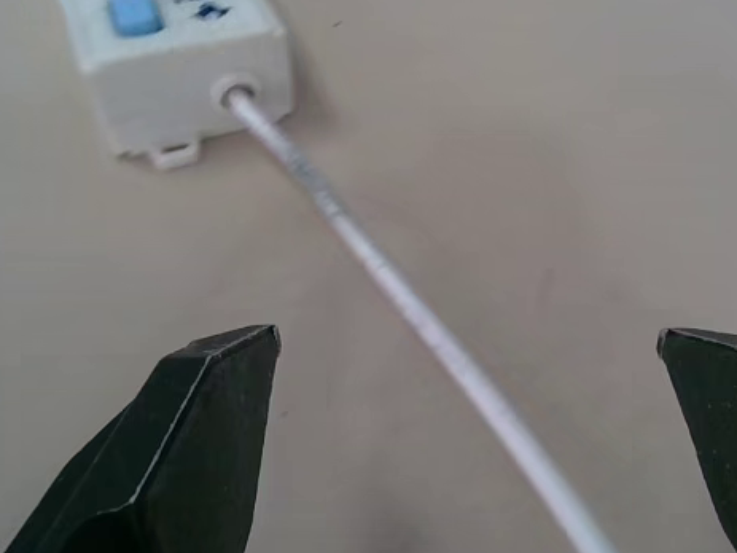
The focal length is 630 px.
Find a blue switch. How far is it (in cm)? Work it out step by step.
Location: (136, 16)
Edge pixels: (110, 19), (157, 7)
Size in pixels = √((157 - 110)² + (19 - 7)²) = 49 px
Real size ≈ 1.3 cm
Depth = focal length × real size / size in pixels = 630 × 1.3 / 49 = 16.7 cm
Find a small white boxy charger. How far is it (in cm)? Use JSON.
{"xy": [175, 24], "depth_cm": 18.6}
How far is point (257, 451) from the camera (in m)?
0.09
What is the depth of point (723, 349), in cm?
8.4
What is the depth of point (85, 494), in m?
0.06
